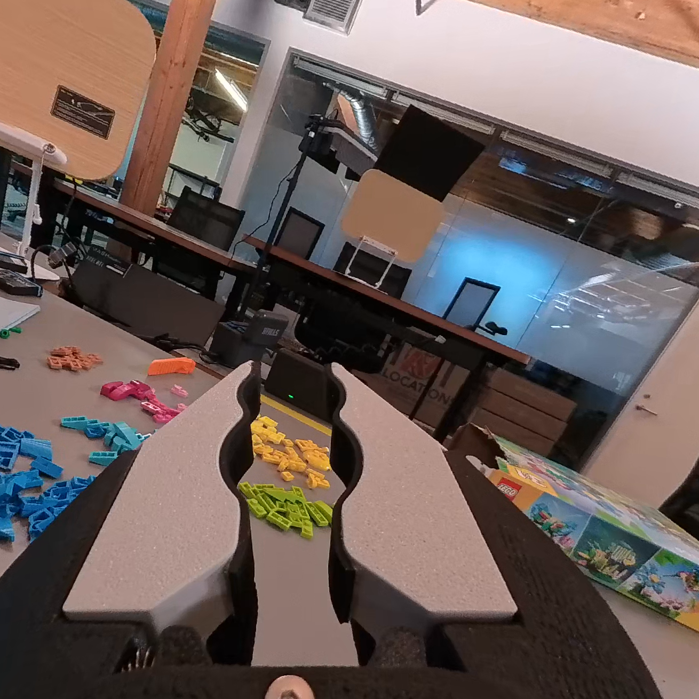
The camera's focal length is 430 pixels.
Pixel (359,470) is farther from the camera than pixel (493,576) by 2 centimeters.
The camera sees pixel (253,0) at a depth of 393 centimeters.
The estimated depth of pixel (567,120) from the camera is 371 centimeters.
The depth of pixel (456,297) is 264 centimeters.
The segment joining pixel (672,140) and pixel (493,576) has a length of 443 centimeters.
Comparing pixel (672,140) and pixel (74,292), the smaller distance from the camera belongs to pixel (74,292).
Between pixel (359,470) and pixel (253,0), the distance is 487 centimeters.
